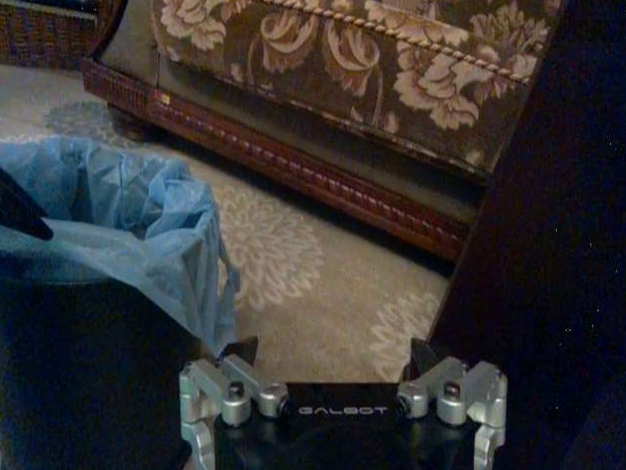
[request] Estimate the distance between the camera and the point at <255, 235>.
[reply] 872 mm
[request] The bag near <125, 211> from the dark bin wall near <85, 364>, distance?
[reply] 154 mm
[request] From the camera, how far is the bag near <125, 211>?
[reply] 398 mm
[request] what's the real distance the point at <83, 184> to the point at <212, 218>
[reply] 168 mm
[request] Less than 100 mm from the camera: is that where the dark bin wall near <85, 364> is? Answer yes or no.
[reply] no
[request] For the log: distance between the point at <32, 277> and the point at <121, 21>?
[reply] 906 mm
